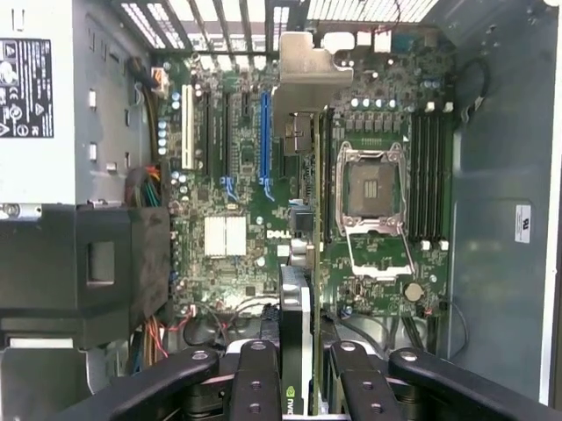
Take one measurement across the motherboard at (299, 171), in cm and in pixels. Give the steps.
Actual size: about 30.4 cm
Edges: (170, 171), (450, 171)
Size in pixels = 450 - 170 = 280 px
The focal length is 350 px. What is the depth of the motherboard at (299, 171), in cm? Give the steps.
Distance from the camera = focal length * actual size / size in pixels = 350 * 30.4 / 280 = 38.0 cm
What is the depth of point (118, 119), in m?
0.29
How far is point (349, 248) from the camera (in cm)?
36.5
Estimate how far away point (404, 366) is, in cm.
9.4
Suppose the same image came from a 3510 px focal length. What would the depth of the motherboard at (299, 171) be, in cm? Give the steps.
Distance from the camera = focal length * actual size / size in pixels = 3510 * 30.4 / 280 = 381.1 cm
